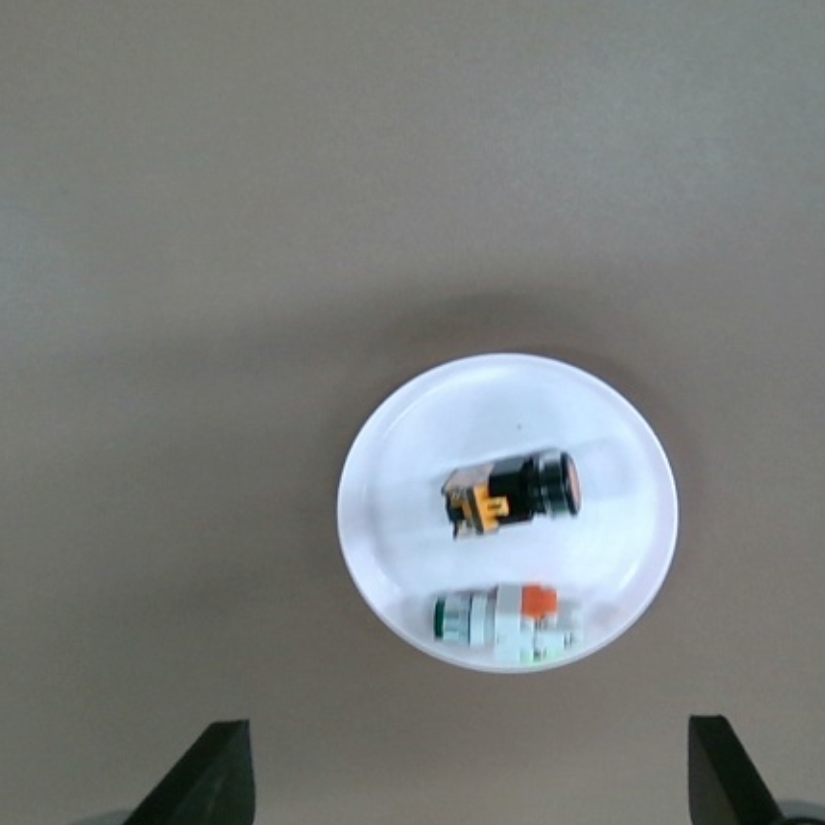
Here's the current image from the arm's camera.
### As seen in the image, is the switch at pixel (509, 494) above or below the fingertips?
above

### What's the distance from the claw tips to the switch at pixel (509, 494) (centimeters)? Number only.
21.8

